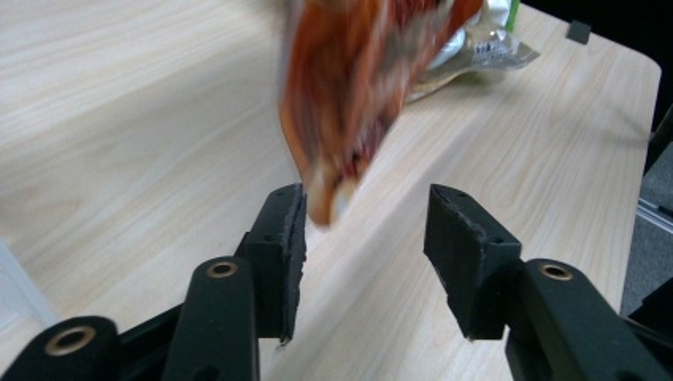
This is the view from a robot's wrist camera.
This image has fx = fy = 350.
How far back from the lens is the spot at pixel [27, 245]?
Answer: 5.9 in.
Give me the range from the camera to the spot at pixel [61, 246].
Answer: 5.9 in.
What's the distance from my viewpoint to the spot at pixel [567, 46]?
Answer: 13.2 in.
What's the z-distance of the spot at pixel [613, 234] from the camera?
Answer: 7.8 in.
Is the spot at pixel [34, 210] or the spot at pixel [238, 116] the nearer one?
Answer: The spot at pixel [34, 210].
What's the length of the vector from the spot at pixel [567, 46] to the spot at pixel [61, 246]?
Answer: 16.9 in.
